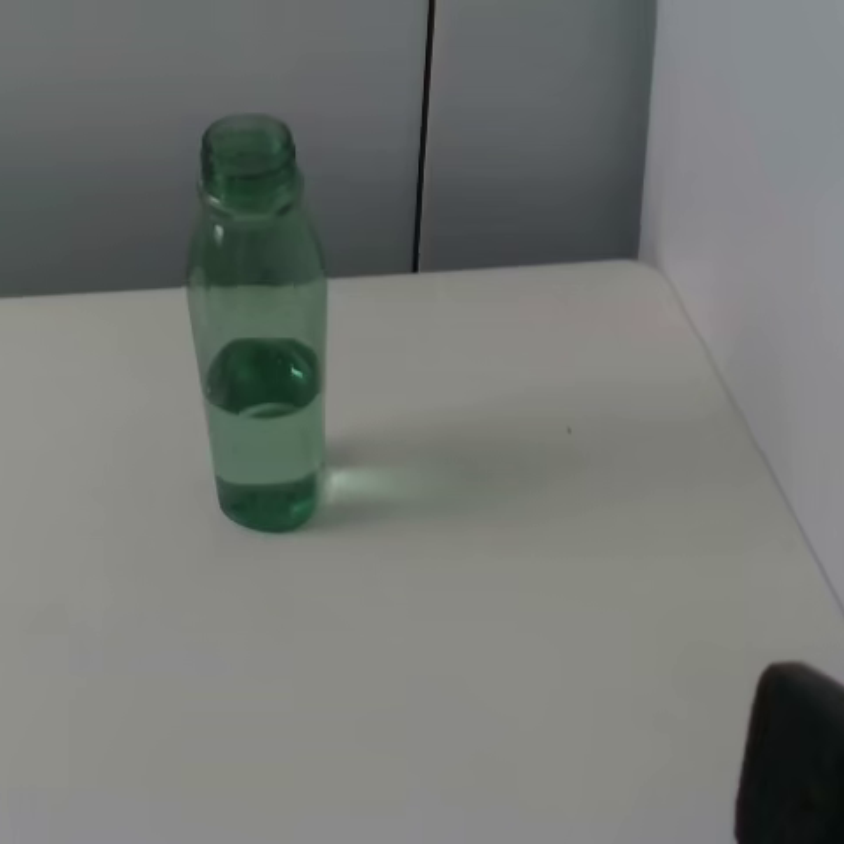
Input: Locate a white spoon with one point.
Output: Not in the image
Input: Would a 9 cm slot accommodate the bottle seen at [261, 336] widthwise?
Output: Yes
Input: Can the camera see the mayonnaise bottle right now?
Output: No
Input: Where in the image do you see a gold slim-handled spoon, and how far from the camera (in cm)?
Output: Gold slim-handled spoon not found
